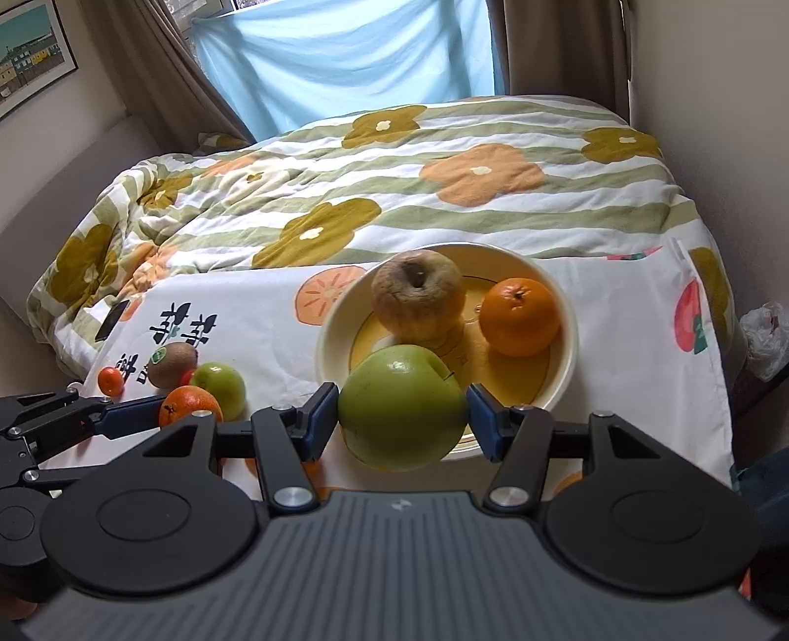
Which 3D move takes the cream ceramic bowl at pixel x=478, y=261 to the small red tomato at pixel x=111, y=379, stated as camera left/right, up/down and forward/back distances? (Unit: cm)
left 41.5, down 12.9, forward 0.9

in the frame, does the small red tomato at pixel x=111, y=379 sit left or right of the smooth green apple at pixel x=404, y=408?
left

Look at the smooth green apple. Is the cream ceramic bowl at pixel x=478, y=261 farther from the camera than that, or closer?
farther

